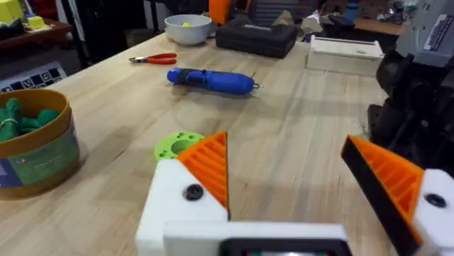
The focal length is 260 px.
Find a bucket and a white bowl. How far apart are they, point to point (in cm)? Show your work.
Bucket: pixel (40, 153), depth ~ 32.0 cm
White bowl: pixel (191, 35), depth ~ 80.4 cm
Difference across the image ~ 34.9 cm
Depth difference = 80.4 - 32.0 = 48.4 cm
Distance = sqrt(difference across the image**2 + depth difference**2) = sqrt(34.9**2 + 48.4**2) = 59.7 cm
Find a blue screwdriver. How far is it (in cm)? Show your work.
Pixel: (224, 82)
Opposite edges: (167, 73), (260, 87)
Size in the image = sqrt((260 - 167)**2 + (87 - 73)**2) = 94 px
True size ~ 22.3 cm
Distance = focal length * true size / size in the image = 260 * 22.3 / 94 = 61.7 cm
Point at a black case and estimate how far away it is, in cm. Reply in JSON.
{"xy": [268, 41], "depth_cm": 75.9}
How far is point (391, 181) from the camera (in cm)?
16.4
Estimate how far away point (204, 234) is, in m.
0.100
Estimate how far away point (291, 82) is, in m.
0.650
